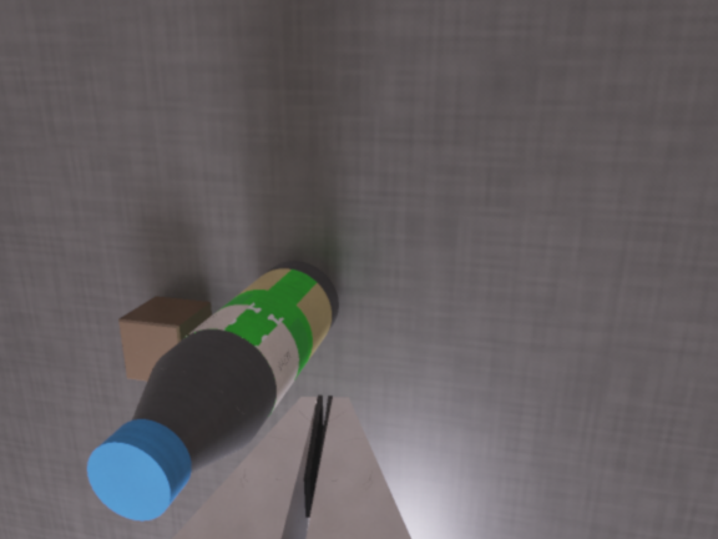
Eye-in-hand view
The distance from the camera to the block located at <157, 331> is 312 millimetres.
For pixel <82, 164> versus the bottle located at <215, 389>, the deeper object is pixel <82, 164>.
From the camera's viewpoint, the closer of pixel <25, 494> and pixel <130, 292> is pixel <130, 292>.
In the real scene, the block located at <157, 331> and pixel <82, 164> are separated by 113 millimetres, point to point.
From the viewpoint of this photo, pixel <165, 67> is 302 millimetres away.
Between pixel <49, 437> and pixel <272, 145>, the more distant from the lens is pixel <49, 437>.
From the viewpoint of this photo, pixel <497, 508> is 339 millimetres away.
